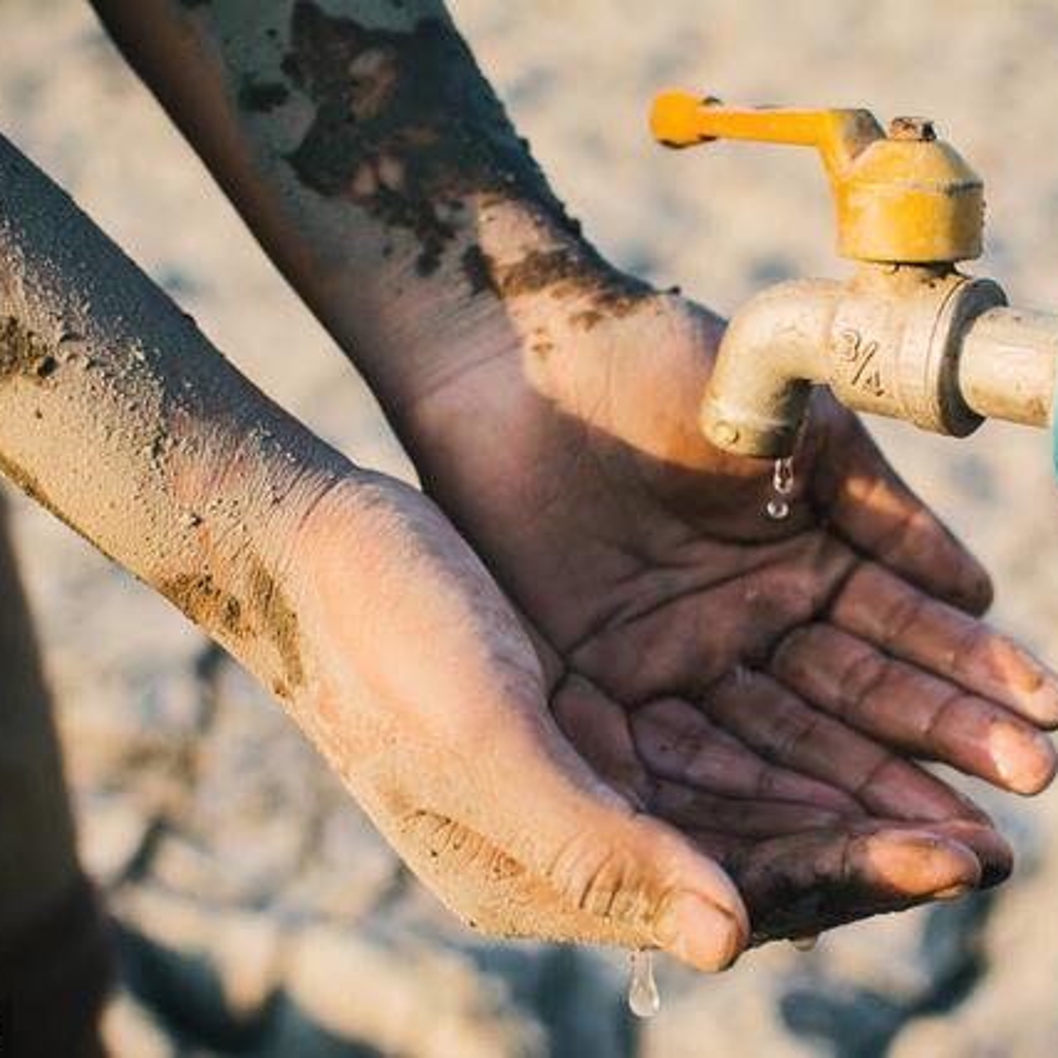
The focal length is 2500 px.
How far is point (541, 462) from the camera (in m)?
0.650
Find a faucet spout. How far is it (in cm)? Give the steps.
Pixel: (868, 358)
Endpoints: (712, 375), (1054, 350)
Apparent size = √((1054 − 712)² + (375 − 350)²) = 343 px
True size ≈ 7.4 cm
Depth = focal length × true size / apparent size = 2500 × 7.4 / 343 = 53.9 cm
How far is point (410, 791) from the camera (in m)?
0.523
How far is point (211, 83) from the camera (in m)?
0.643
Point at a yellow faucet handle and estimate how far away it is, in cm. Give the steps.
Pixel: (861, 172)
Endpoints: (660, 92), (979, 226)
Apparent size = √((979 − 660)² + (226 − 92)²) = 346 px
True size ≈ 7.3 cm
Depth = focal length × true size / apparent size = 2500 × 7.3 / 346 = 52.7 cm
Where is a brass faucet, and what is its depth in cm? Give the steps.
Pixel: (885, 301)
Endpoints: (687, 92), (974, 424)
Apparent size = √((974 − 687)² + (424 − 92)²) = 439 px
True size ≈ 9.3 cm
Depth = focal length × true size / apparent size = 2500 × 9.3 / 439 = 53.0 cm
